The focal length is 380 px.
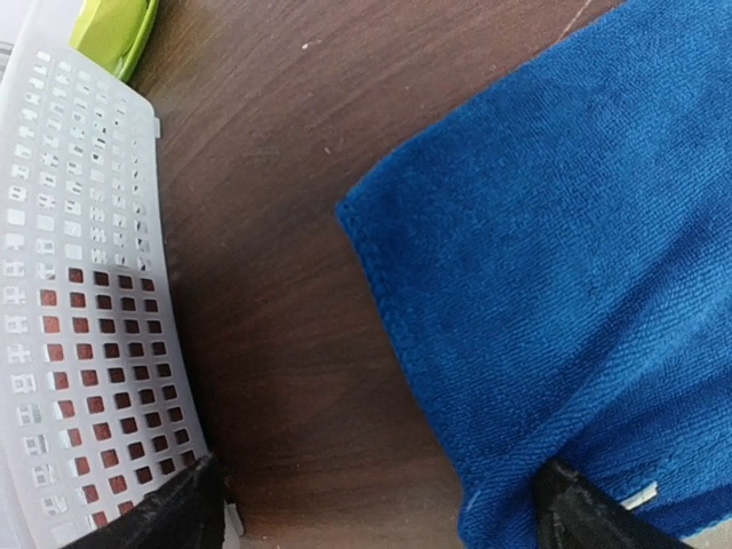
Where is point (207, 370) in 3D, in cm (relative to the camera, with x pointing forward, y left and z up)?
(17.5, 8.3, -4.1)

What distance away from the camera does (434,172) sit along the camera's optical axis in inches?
4.44

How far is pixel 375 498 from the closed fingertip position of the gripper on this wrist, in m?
0.041

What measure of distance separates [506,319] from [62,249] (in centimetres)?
16.5

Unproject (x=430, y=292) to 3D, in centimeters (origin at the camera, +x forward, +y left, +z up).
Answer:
(11.4, -1.6, -0.2)

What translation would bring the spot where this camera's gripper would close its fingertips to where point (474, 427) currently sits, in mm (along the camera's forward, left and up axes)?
(11, -27, 12)

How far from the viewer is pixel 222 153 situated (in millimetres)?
170

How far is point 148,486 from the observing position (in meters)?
0.121

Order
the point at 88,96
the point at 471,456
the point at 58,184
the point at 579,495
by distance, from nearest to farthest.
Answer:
the point at 579,495 < the point at 471,456 < the point at 58,184 < the point at 88,96

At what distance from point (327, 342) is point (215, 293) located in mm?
69

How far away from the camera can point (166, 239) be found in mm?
196

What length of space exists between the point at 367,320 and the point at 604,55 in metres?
0.112

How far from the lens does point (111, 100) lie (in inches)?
6.53

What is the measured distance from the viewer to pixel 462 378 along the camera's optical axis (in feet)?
0.351

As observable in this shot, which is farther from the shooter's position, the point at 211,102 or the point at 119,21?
the point at 119,21

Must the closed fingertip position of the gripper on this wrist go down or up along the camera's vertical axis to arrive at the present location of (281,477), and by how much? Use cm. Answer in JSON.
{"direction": "down", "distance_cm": 3.0}

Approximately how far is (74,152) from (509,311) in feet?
0.635

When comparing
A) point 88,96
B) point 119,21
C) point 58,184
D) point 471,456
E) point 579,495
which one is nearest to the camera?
point 579,495

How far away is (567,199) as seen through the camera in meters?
0.092

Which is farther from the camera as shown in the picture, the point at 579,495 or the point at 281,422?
the point at 281,422

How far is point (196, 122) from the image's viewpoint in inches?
7.29

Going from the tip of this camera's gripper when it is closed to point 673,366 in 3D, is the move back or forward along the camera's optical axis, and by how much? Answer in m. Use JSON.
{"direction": "back", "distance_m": 0.018}

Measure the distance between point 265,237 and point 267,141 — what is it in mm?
42

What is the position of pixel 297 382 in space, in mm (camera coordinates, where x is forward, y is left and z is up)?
(144, 30, -37)

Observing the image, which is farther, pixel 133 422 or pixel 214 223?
pixel 214 223

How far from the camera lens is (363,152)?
0.421ft

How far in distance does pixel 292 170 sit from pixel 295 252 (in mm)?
33
